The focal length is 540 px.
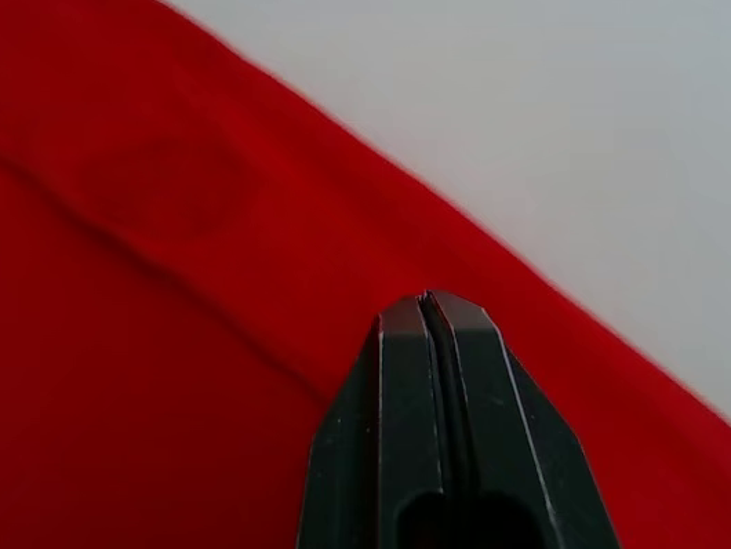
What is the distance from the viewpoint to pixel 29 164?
0.12 metres

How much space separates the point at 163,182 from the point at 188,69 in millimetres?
51

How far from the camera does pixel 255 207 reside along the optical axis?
12.0 centimetres

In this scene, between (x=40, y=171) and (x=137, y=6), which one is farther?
(x=137, y=6)

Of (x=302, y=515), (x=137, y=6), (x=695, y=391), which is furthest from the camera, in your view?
(x=137, y=6)

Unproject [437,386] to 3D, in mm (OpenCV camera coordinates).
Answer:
(9, 14, 66)

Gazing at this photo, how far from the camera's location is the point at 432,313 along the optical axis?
79 millimetres

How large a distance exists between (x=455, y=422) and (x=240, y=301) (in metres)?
0.06

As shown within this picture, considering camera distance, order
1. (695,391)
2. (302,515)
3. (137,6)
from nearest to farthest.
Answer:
(302,515) → (695,391) → (137,6)

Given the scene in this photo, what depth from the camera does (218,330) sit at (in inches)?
4.06

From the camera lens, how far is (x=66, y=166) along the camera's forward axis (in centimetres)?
12.3

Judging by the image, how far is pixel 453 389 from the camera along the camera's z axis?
0.213ft

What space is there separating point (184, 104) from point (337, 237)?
0.206 feet

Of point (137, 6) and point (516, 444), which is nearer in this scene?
point (516, 444)

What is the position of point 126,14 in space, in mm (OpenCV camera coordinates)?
(-73, -80, 165)

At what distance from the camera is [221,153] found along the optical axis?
13.1 centimetres

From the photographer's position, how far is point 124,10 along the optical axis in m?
0.17

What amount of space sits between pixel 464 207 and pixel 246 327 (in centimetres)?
6.2

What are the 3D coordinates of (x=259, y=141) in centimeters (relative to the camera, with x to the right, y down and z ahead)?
(-2.7, -3.4, 13.9)

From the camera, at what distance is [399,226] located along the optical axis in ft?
0.42

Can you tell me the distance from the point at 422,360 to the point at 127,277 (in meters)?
0.07

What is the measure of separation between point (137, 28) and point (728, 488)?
0.19 meters

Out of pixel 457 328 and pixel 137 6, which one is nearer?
pixel 457 328
